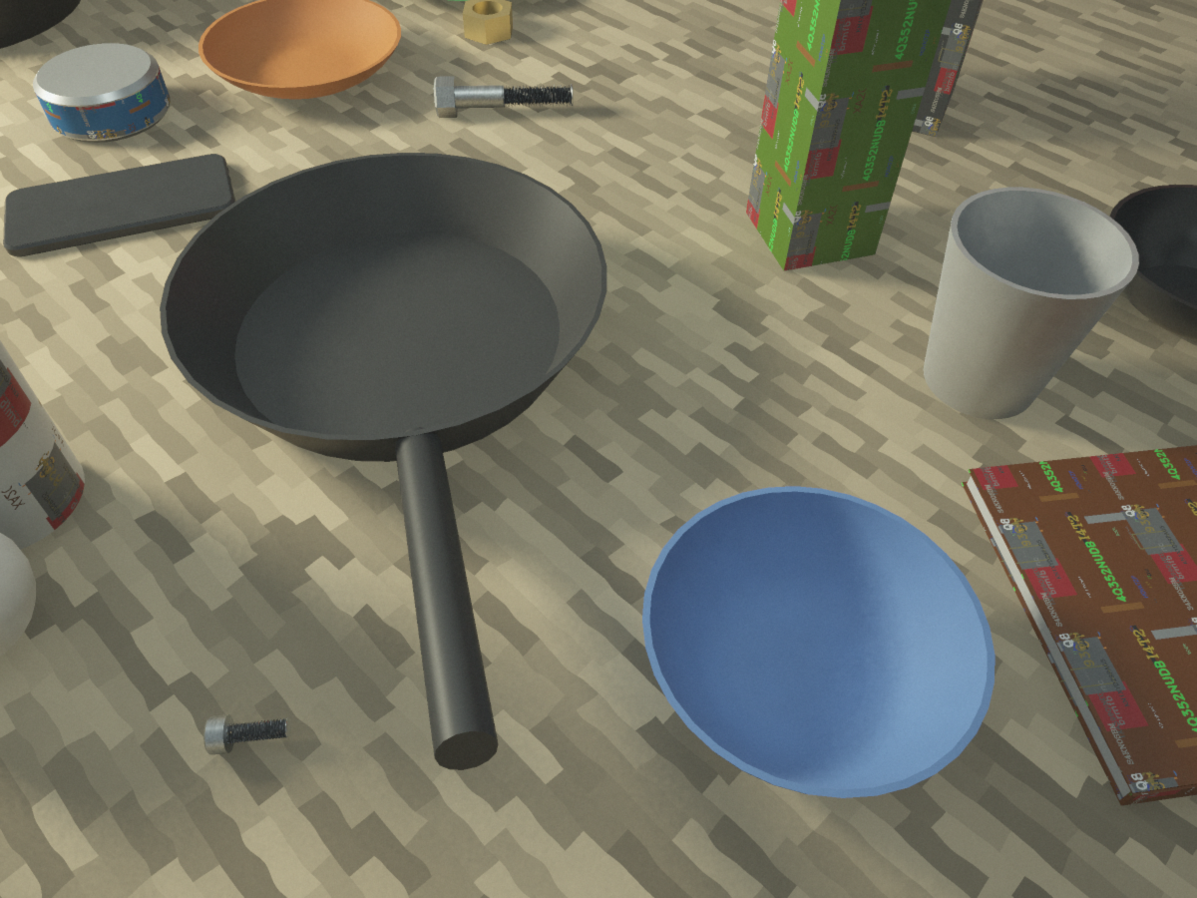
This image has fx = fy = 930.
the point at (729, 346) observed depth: 54.5 centimetres
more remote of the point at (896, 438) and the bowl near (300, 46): The bowl near (300, 46)
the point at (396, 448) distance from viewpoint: 44.1 centimetres
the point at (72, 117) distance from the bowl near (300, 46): 19.0 centimetres
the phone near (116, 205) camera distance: 61.1 centimetres
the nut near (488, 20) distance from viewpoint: 76.0 centimetres
